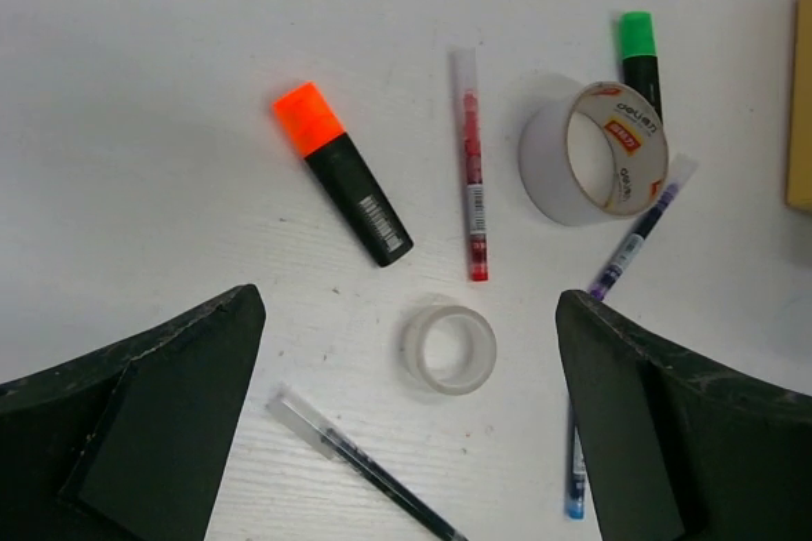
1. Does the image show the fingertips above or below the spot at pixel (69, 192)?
In the image, the fingertips are below the spot at pixel (69, 192).
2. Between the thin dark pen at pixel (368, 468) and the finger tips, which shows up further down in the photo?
The thin dark pen at pixel (368, 468) is further down in the photo.
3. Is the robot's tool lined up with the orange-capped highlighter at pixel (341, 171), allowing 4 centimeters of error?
nope
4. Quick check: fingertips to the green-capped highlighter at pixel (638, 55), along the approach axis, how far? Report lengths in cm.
The green-capped highlighter at pixel (638, 55): 26.0 centimeters.
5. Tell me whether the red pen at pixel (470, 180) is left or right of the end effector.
Right, as far as I can tell.
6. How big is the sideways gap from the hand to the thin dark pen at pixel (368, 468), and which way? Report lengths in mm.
26 millimeters left.
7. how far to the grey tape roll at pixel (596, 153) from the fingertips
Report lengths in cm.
It's 26.8 centimeters.
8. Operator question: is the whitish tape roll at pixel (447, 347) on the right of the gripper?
yep
